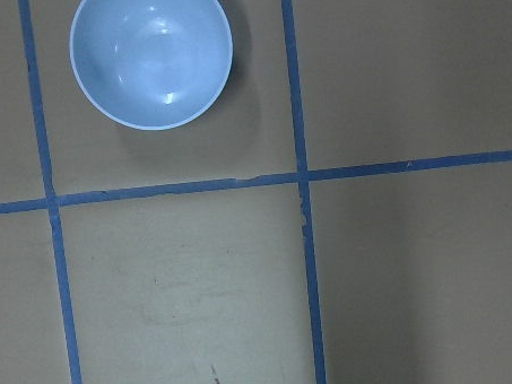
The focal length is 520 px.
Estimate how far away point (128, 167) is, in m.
0.500
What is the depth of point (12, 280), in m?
0.511
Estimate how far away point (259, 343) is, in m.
0.520
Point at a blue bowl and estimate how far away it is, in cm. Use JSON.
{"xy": [152, 46], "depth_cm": 48.0}
